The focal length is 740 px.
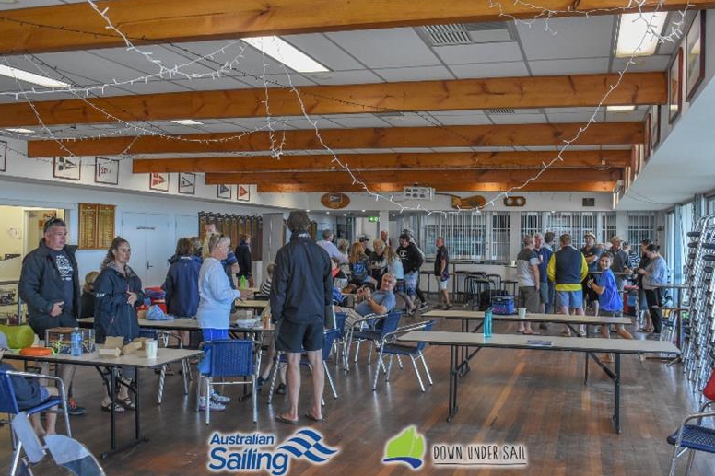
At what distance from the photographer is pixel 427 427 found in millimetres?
5615

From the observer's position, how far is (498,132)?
966 centimetres

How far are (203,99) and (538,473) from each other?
500cm

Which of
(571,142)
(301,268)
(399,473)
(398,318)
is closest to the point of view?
(399,473)

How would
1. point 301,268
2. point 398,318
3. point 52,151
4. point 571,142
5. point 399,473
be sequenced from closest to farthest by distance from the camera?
point 399,473, point 301,268, point 398,318, point 571,142, point 52,151

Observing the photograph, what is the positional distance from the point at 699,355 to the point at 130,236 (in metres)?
10.5

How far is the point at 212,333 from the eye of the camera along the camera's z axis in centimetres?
607

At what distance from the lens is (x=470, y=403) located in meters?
6.45

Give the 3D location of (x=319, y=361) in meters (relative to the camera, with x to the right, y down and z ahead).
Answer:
(-0.30, 0.96, 5.74)

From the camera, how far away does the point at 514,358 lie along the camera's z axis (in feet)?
29.7

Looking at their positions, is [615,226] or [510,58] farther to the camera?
[615,226]

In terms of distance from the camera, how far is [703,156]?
7.34 meters

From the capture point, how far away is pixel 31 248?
13085 millimetres

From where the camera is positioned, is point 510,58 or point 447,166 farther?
point 447,166

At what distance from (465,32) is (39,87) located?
14.9 feet

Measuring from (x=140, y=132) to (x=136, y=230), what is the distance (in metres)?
4.65

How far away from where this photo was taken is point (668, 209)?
52.8ft

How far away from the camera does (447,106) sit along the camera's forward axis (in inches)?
275

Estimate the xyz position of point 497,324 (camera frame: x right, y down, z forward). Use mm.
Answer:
(2368, 1470, 12570)

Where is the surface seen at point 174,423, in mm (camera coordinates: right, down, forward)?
(-1396, 1421, 5657)

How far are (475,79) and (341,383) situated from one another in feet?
10.4

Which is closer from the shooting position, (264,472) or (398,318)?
(264,472)

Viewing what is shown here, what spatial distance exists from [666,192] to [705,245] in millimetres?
4157
